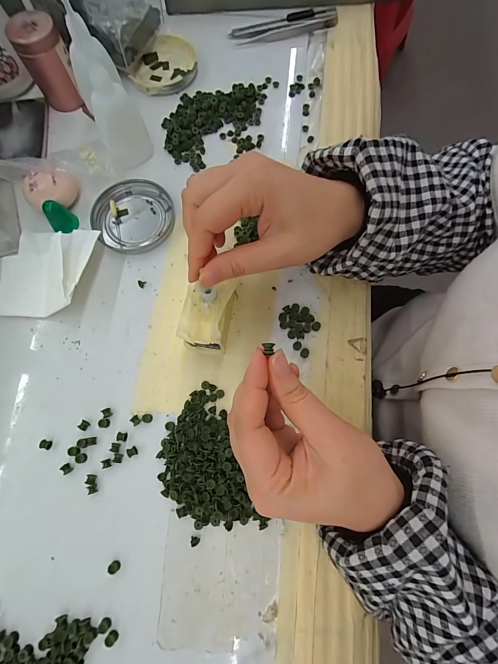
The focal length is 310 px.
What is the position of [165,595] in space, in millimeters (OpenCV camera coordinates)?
(-61, 195, 216)

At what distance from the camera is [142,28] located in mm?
375

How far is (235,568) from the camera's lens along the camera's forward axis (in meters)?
0.221

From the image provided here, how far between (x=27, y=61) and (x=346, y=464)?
457 mm

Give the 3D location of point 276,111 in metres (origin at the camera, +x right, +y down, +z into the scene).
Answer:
(0.031, -0.245, 0.359)

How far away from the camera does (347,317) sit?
28.0cm

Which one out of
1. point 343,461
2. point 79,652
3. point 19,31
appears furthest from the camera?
point 19,31

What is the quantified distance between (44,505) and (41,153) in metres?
0.342

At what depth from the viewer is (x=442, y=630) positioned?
0.162 meters

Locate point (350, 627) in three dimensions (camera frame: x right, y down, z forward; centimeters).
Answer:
(7.0, 20.5, 20.1)

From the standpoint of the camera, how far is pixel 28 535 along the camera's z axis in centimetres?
23.0

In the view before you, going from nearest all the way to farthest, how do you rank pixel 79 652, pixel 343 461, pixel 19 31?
pixel 343 461
pixel 79 652
pixel 19 31

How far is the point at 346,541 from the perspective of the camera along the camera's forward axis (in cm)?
17.2

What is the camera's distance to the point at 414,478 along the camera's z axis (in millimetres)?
177

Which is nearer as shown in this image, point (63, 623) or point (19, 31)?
point (63, 623)

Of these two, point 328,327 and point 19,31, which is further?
point 19,31

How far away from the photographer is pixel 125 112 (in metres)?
0.296

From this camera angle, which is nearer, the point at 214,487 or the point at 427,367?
the point at 214,487

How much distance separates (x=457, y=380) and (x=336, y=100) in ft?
1.090

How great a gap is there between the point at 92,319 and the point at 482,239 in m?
0.373

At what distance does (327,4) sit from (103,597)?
0.661 m

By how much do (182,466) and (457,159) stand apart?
0.355 m

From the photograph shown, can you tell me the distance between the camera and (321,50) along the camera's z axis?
383mm
